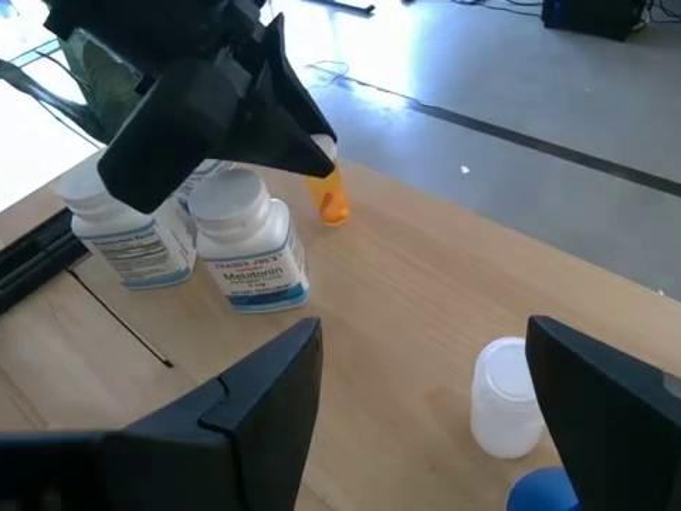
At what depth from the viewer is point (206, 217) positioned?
23.7 cm

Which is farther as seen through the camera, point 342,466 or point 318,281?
point 318,281

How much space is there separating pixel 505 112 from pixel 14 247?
6.145ft

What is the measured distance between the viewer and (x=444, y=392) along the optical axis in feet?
0.77

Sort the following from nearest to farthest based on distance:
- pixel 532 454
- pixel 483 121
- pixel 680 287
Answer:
pixel 532 454
pixel 680 287
pixel 483 121

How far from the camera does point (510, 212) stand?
1.57m

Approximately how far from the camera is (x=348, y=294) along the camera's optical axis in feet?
0.94

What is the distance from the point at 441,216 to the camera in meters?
0.31

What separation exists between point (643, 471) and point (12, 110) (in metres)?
3.44

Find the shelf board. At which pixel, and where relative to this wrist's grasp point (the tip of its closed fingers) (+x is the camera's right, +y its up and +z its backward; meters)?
(336,298), offset (-0.024, -0.008, -0.178)

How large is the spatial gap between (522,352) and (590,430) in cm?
10.3

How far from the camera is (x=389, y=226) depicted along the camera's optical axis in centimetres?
31.6

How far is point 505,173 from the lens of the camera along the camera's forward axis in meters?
1.70

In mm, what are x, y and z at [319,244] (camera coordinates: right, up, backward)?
(-13, 7, -317)

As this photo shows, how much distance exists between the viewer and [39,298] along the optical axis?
0.55 m

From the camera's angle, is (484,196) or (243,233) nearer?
(243,233)

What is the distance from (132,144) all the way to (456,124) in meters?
1.96

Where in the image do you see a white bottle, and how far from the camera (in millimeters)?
[507, 402], 167 millimeters

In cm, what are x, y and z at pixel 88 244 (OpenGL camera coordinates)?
(-14.9, 0.6, -29.1)
